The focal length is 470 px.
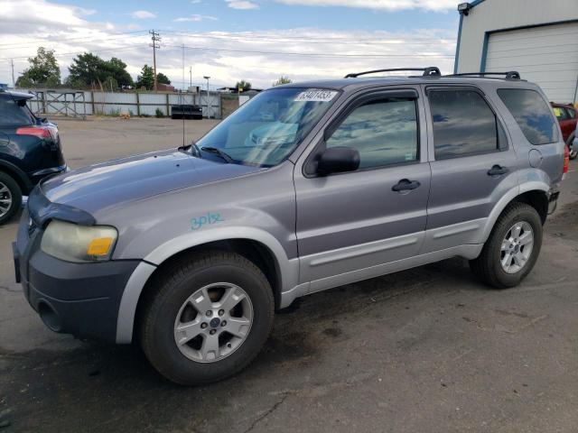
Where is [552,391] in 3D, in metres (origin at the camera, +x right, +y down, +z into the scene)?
(1.52, 1.01, 2.74)

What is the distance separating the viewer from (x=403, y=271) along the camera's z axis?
462cm

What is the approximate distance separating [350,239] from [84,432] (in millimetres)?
1889

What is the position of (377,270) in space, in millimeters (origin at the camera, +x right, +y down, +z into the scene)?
(647, 391, 3434)

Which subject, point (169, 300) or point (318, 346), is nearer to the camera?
point (169, 300)

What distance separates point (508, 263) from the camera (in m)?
4.19

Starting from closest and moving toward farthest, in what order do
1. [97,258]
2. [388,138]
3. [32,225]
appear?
[97,258] → [32,225] → [388,138]

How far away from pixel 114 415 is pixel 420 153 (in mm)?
2618

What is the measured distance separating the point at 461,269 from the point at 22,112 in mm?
5850

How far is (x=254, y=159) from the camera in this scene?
10.2ft

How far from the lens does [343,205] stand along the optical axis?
121 inches

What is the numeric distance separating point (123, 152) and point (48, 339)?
11.9 metres

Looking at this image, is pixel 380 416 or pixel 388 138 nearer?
pixel 380 416

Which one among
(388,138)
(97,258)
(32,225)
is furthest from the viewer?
(388,138)

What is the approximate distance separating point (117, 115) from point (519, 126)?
41836mm

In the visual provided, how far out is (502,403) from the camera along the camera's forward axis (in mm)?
2611

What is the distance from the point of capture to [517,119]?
408cm

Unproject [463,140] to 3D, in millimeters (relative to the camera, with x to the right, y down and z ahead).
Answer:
(1381, -603, 3732)

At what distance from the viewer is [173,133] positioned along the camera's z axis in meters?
23.0

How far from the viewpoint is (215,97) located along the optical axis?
43844 mm

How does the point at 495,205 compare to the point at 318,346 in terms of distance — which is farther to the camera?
the point at 495,205

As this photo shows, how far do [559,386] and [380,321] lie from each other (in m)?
1.23

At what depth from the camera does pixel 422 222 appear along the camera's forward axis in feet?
11.5
